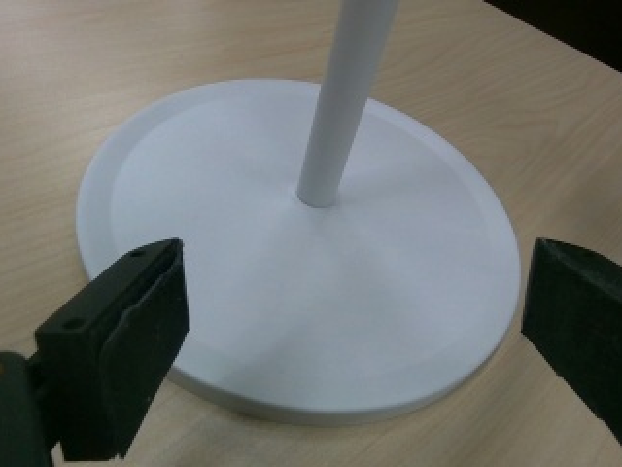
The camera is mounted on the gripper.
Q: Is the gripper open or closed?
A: Open
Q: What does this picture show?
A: A round white base with a white pole rising from it sits on a light wood-grain surface, with dark gripper fingers at the left and right edges.
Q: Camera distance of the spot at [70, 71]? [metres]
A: Approximately 0.257 m.
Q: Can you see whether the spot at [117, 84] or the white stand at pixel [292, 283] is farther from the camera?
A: The spot at [117, 84].
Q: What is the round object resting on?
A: It is resting on a light wood-grain surface.
